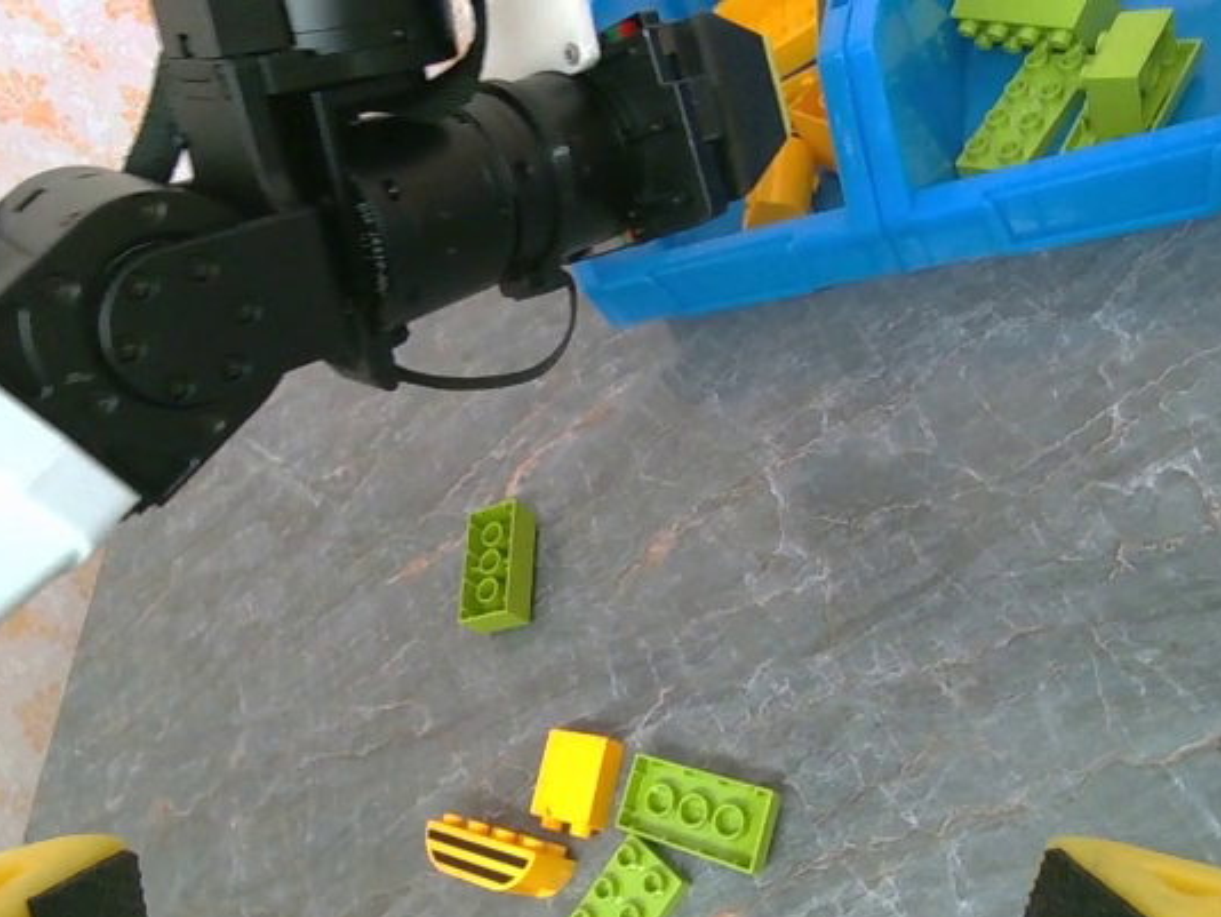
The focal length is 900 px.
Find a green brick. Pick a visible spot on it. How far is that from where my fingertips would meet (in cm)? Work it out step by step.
Where the fingertips would meet: at (584, 877), depth: about 9.3 cm
Green brick: at (700, 812), depth: about 35.7 cm
Ahead = object depth - fingertip depth = 35.7 - 9.3 = 26.4 cm
Right of the fingertips: about 4.8 cm
Down from the fingertips: about 7.3 cm
Straight-line distance = sqrt(ahead^2 + right^2 + down^2) = sqrt(26.4^2 + 4.8^2 + 7.3^2) = 27.8 cm
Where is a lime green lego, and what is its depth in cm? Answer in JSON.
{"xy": [634, 897], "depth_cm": 35.6}
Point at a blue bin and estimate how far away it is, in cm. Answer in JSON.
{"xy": [908, 90], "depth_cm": 35.7}
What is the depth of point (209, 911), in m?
0.509
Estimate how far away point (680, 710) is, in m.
0.389
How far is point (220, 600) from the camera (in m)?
0.631
